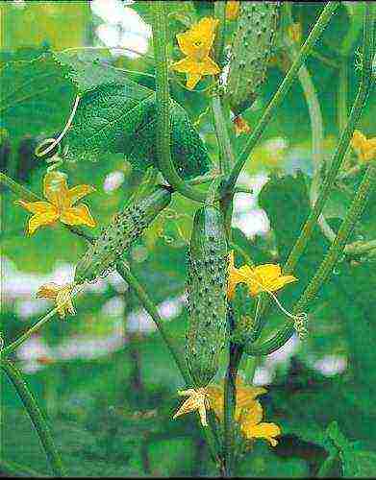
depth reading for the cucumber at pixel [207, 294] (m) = 0.748
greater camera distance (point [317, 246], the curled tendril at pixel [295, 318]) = point [317, 246]
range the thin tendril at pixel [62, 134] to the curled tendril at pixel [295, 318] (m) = 0.170
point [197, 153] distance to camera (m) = 0.800
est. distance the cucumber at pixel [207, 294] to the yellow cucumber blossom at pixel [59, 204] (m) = 0.103
